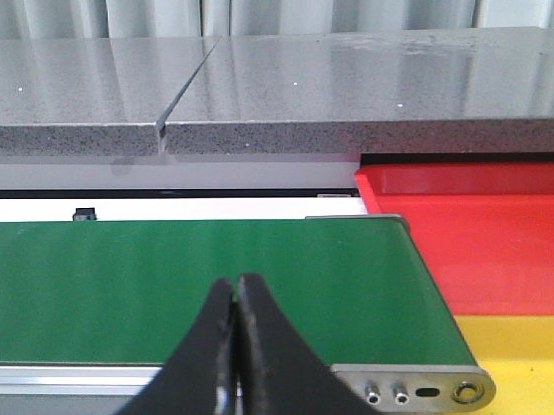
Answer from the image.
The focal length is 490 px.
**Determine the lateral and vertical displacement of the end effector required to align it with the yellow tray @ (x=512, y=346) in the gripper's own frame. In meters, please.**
It's 0.185 meters to the right and 0.151 meters down in the gripper's frame.

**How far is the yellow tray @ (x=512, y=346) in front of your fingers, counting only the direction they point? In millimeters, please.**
Close to 177 millimeters.

